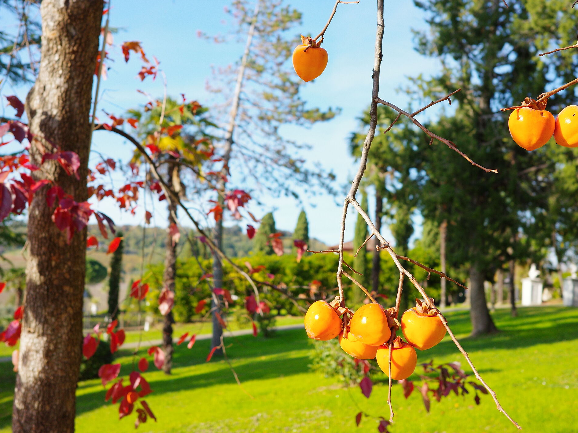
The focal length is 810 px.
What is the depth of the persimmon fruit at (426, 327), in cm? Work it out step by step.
Edges: (415, 299), (435, 345)
Physical span ≈ 8.3 cm
Span in the image = √((435 − 415)² + (345 − 299)²) = 50 px
Depth = focal length × physical span ÷ span in the image = 810 × 8.3 ÷ 50 = 134.5 cm
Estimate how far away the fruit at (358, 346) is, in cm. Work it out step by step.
Edges: (338, 337), (376, 356)
Physical span ≈ 7.1 cm
Span in the image = √((376 − 338)² + (356 − 337)²) = 42 px
Depth = focal length × physical span ÷ span in the image = 810 × 7.1 ÷ 42 = 136.9 cm
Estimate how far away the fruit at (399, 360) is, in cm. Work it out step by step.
Edges: (380, 345), (413, 371)
Physical span ≈ 7.0 cm
Span in the image = √((413 − 380)² + (371 − 345)²) = 42 px
Depth = focal length × physical span ÷ span in the image = 810 × 7.0 ÷ 42 = 135.0 cm
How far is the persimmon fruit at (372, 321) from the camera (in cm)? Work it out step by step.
Edges: (370, 303), (370, 345)
Physical span ≈ 7.2 cm
Span in the image = 345 − 303 = 42 px
Depth = focal length × physical span ÷ span in the image = 810 × 7.2 ÷ 42 = 138.9 cm
